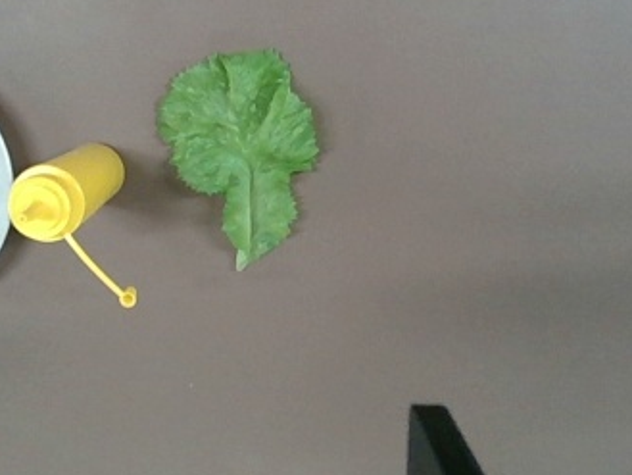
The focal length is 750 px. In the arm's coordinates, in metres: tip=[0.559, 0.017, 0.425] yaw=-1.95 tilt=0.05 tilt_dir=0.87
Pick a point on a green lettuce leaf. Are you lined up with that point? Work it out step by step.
Green lettuce leaf: pixel (235, 127)
Going straight down, the gripper lands at: (250, 175)
Offset right in the image ≈ -0.011 m
Offset up in the image ≈ 0.035 m
Image right, in the arm's axes = (cos(yaw), sin(yaw)) = (cos(-1.95), sin(-1.95)) = (-0.370, -0.929)
Image up, in the arm's axes = (-sin(yaw), cos(yaw)) = (0.929, -0.370)
Move = offset right · image right + offset up · image up = -0.011 · (-0.370, -0.929) + 0.035 · (0.929, -0.370) = (0.037, -0.003) m
Target = tip + move = (0.559, 0.017) + (0.037, -0.003) = (0.596, 0.014) m
Length of the move = √(0.037² + (-0.003)²) = 0.037 m
Lined up (within 0.02 m)? 0.037 ≥ 0.02, so no
